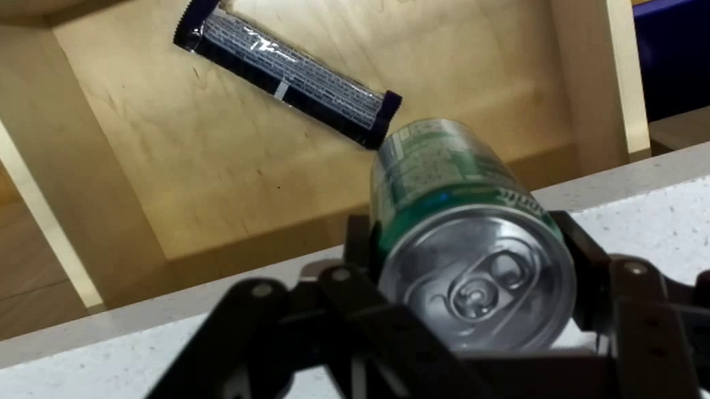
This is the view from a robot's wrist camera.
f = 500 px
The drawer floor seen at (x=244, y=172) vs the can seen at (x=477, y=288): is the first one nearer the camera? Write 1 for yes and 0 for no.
0
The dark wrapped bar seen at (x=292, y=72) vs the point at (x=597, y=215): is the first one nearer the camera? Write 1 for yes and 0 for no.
0
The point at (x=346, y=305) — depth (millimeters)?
110 mm
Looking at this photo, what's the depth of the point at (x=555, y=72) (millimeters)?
360 mm
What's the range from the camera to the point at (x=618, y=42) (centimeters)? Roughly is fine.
27 cm
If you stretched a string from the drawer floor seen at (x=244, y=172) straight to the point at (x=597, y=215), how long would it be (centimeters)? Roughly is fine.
26 cm
